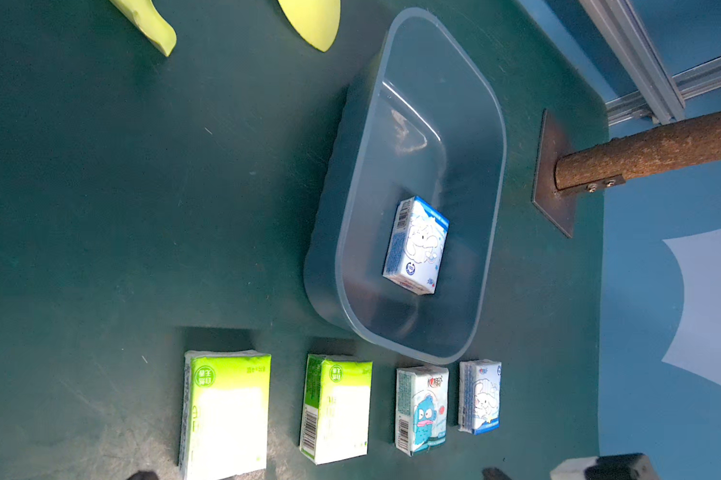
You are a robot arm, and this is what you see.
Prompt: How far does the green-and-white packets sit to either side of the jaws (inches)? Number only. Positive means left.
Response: 2.3

